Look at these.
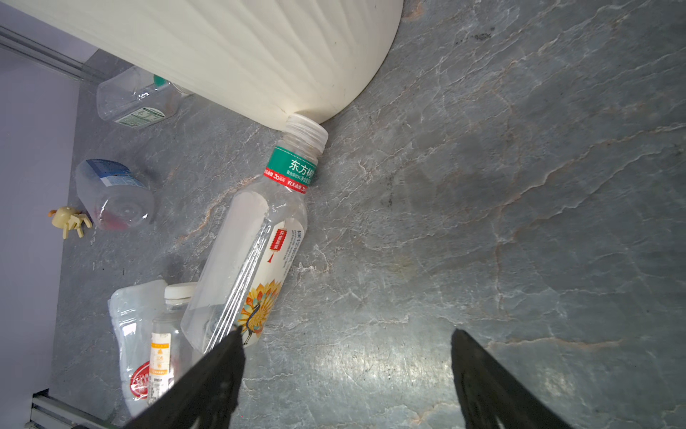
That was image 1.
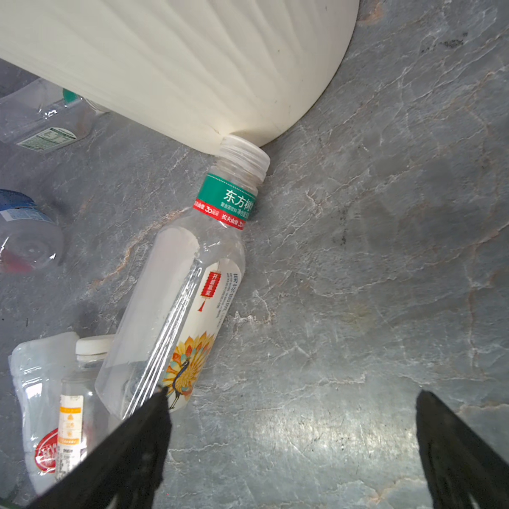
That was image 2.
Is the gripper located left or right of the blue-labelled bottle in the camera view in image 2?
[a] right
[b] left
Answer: a
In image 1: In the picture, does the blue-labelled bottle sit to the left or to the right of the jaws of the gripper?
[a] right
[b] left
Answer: b
